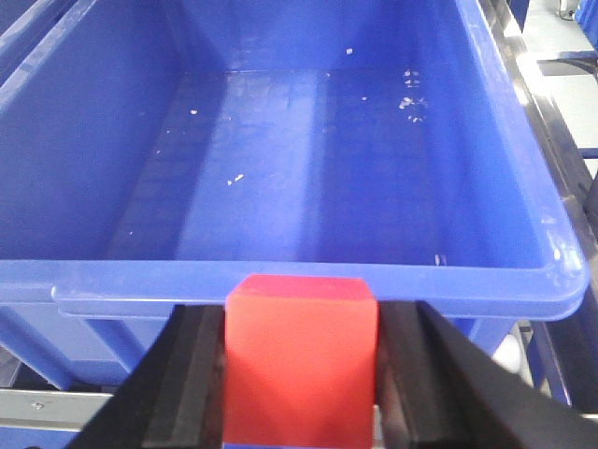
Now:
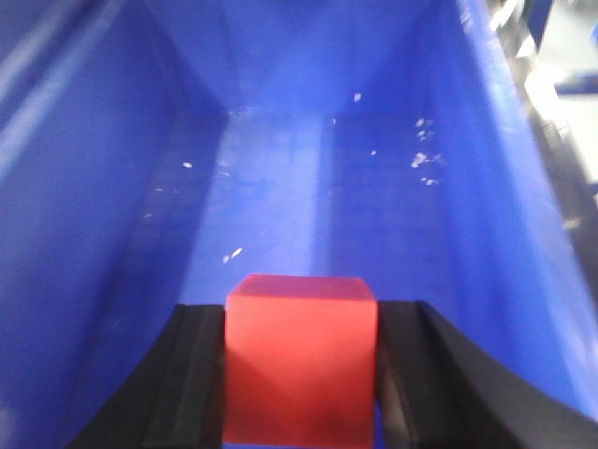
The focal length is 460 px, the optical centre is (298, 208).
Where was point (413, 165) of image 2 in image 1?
[400, 106]
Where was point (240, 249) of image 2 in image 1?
[242, 175]
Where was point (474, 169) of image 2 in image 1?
[448, 82]
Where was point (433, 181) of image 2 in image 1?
[417, 119]
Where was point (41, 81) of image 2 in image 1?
[67, 12]
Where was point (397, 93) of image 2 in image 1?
[386, 46]
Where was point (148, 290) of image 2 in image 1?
[159, 208]
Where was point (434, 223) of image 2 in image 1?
[418, 150]
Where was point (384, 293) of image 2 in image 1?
[372, 205]
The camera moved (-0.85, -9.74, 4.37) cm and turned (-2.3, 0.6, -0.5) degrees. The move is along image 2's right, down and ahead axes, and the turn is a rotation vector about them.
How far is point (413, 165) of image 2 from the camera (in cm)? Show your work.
Same point in image 1: (400, 106)
Lens distortion: small
With the camera's turn undone = (400, 106) rotated by (2.3, -0.6, 0.5) degrees = (397, 88)
Parallax in y = 88 - 165 = -77 px
Pixels from centre = 88 - 208 = -120 px
Depth = (focal length × move down - pixels from centre × move ahead) / parallax = (460 × (-9.74) - (-120) × 4.37) / (-77) = (-4480.4 - (-524.4)) / (-77) = -3956 / (-77) = 51.4 cm
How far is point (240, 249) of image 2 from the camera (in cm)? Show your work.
Same point in image 1: (242, 175)
Lens distortion: small
With the camera's turn undone = (242, 175) rotated by (2.3, -0.6, 0.5) degrees = (237, 156)
Parallax in y = 156 - 249 = -93 px
Pixels from centre = 156 - 208 = -52 px
Depth = (focal length × move down - pixels from centre × move ahead) / parallax = (460 × (-9.74) - (-52) × 4.37) / (-93) = (-4480.4 - (-227.24)) / (-93) = -4253.16 / (-93) = 45.7 cm
